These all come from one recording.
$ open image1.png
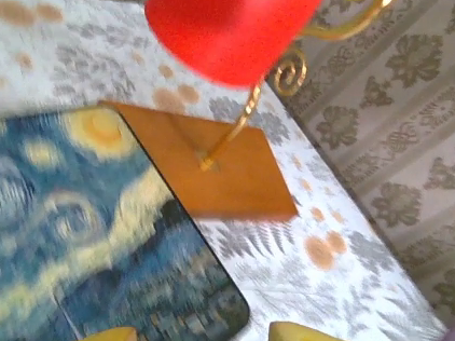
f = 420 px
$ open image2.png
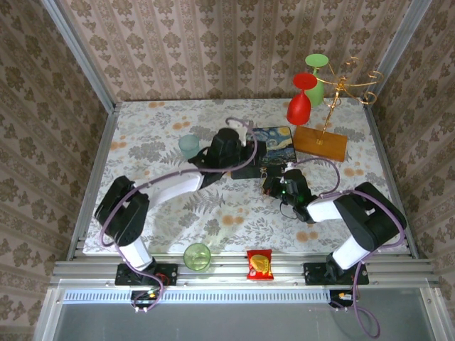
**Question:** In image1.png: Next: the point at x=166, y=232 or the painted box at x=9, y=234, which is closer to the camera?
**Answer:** the painted box at x=9, y=234

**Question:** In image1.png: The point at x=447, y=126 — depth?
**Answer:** around 551 millimeters

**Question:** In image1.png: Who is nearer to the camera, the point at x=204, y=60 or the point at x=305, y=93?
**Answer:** the point at x=204, y=60

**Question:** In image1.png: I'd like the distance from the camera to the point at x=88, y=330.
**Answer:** around 192 millimeters

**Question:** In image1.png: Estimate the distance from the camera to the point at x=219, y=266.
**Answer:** around 264 millimeters

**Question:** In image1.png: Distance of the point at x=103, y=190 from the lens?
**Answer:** around 247 millimeters

